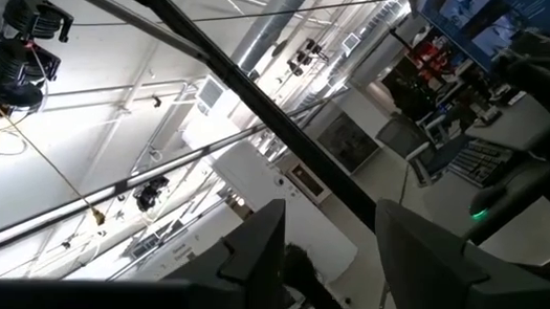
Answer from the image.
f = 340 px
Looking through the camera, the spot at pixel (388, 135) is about 3.4 m away.
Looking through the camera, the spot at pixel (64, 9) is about 2.1 m away.
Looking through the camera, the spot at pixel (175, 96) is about 4.0 m away.
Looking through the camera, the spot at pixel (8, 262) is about 3.6 m away.
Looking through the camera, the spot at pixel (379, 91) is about 5.0 m away.
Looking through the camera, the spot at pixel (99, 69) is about 2.8 m away.
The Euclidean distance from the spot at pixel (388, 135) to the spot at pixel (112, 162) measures 3.0 m.
